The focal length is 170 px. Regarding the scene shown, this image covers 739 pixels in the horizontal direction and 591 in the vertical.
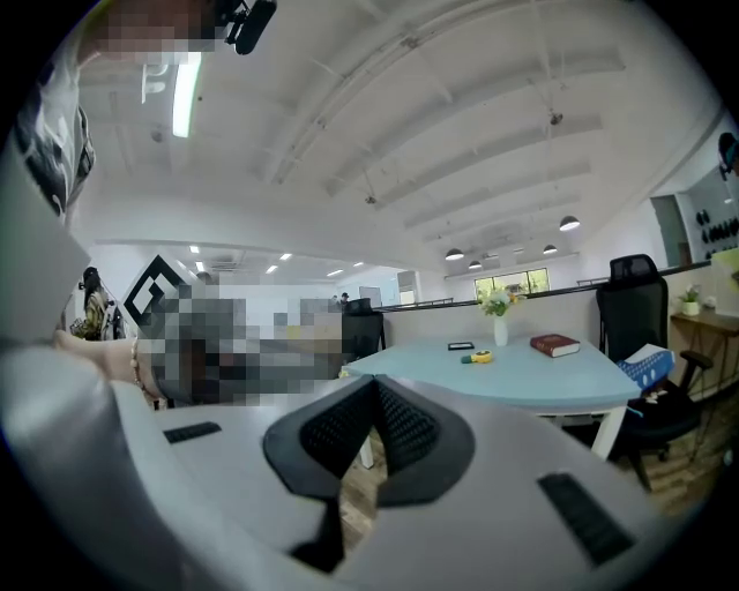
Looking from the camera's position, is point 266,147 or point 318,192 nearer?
point 266,147

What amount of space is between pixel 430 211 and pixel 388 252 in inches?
68.05

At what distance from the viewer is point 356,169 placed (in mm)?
2858

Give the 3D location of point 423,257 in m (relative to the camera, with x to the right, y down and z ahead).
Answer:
(1.679, -1.128, 5.789)

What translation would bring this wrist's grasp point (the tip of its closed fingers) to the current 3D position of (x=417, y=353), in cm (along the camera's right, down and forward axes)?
(26.8, 32.7, 89.2)

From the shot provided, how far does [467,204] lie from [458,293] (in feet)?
10.735

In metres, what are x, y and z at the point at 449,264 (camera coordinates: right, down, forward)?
(2.884, -0.992, 6.305)

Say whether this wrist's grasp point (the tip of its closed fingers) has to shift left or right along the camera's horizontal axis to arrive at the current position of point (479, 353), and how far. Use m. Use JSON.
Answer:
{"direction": "right", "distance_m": 0.495}

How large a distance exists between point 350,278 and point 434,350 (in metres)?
4.550

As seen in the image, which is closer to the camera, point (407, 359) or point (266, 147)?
point (407, 359)

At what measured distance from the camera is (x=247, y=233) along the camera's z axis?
2406mm

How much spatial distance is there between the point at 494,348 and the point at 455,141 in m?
3.469

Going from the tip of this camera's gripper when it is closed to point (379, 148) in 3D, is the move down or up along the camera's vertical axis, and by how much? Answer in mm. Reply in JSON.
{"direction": "up", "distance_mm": 2467}

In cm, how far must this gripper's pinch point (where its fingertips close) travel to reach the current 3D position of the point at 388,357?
96.8

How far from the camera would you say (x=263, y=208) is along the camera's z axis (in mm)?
2580

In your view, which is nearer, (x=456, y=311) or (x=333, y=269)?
(x=456, y=311)

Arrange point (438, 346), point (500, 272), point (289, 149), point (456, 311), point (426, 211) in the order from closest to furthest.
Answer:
point (438, 346), point (456, 311), point (289, 149), point (426, 211), point (500, 272)

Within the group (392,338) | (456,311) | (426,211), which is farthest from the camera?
(426,211)

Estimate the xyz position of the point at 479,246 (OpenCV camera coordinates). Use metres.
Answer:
(3.971, -1.673, 5.868)

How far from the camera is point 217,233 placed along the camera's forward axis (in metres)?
2.065

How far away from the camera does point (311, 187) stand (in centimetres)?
317.4

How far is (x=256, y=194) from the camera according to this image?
2461mm

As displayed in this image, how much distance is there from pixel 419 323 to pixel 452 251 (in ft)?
12.022

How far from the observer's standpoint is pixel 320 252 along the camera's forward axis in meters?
3.405

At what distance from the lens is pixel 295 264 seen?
15.820 feet

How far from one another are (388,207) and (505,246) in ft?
14.537

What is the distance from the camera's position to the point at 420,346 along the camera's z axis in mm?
1143
